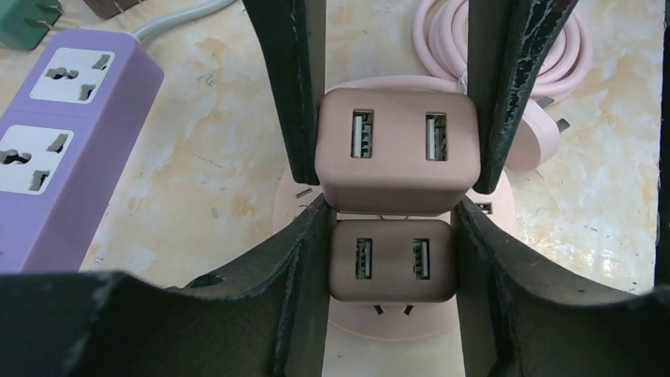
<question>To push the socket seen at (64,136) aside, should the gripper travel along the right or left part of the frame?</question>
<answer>Left.</answer>
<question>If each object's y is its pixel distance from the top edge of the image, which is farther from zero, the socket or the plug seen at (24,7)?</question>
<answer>The socket.</answer>
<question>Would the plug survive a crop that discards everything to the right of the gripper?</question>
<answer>Yes.</answer>
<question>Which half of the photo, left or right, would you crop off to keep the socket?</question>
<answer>Right.</answer>
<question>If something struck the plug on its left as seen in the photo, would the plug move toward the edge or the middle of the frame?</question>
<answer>The middle.</answer>
